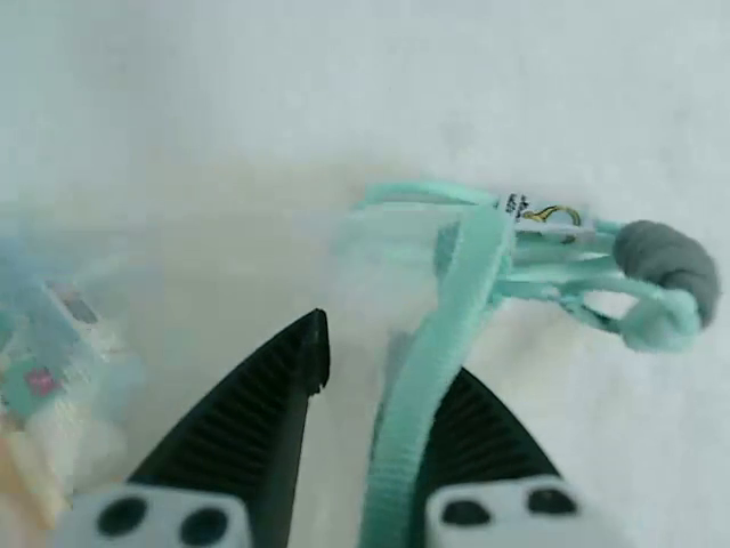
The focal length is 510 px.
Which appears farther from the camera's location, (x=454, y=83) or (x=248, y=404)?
(x=454, y=83)

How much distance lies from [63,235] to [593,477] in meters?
0.187

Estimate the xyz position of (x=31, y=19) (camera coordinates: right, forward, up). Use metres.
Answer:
(-0.111, 0.163, 0.081)

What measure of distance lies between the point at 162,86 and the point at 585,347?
15.5 cm

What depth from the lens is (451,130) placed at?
15.7 centimetres

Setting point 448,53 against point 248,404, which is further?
point 448,53

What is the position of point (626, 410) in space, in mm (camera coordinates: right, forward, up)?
(76, 159, -42)

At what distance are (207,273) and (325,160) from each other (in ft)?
0.176

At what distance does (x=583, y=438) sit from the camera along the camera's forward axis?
6.32 inches

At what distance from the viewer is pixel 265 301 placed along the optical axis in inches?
6.62

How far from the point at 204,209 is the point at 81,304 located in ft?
0.166

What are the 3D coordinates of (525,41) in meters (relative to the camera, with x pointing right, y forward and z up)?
(0.044, 0.153, 0.069)

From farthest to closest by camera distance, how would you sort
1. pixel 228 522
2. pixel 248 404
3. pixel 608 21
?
pixel 608 21 → pixel 248 404 → pixel 228 522

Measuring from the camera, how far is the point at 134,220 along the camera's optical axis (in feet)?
0.551

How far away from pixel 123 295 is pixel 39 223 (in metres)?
0.037

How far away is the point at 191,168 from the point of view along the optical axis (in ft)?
0.540

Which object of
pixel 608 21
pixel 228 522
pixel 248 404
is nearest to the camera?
pixel 228 522

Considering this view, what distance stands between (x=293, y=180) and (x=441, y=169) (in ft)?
0.153

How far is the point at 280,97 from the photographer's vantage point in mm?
160

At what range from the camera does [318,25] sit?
157 mm

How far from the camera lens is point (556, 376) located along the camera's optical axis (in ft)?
0.524

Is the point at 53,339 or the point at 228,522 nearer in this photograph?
the point at 228,522

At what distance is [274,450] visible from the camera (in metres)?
0.093
